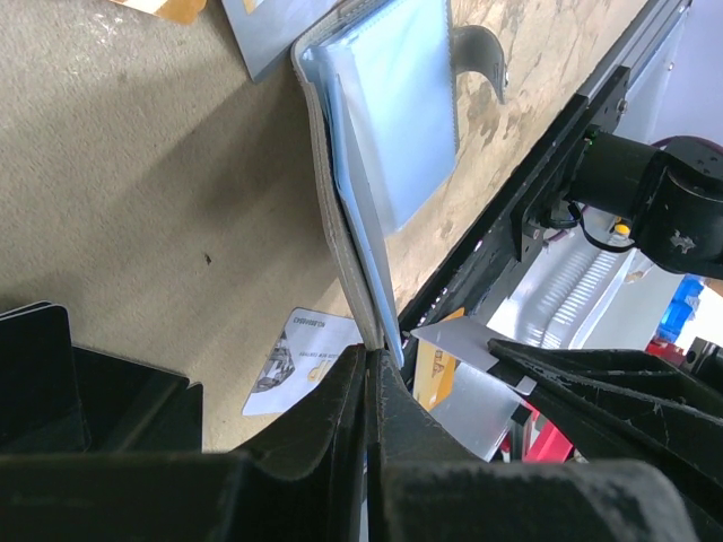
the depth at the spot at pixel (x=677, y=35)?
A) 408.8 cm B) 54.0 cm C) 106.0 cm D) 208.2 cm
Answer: B) 54.0 cm
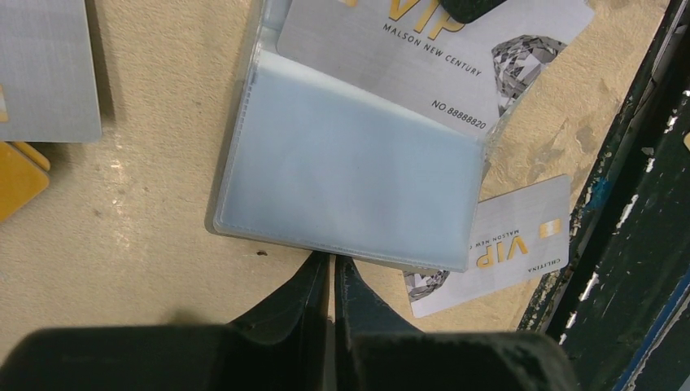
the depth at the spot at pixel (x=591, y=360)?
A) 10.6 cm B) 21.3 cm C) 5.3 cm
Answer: B) 21.3 cm
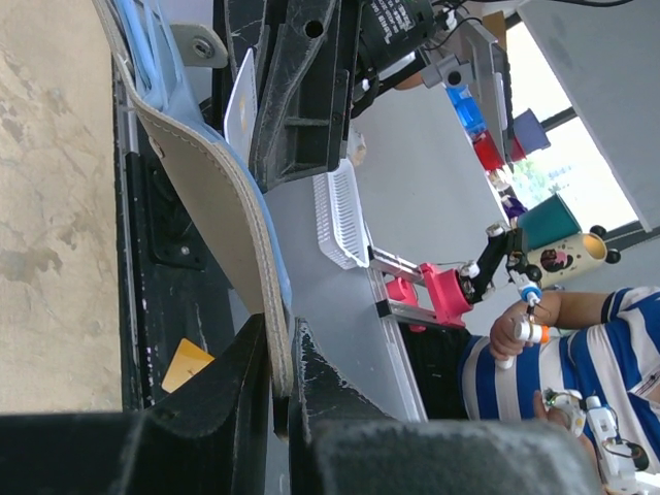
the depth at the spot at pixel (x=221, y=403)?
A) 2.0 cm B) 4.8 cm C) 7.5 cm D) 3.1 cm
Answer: C) 7.5 cm
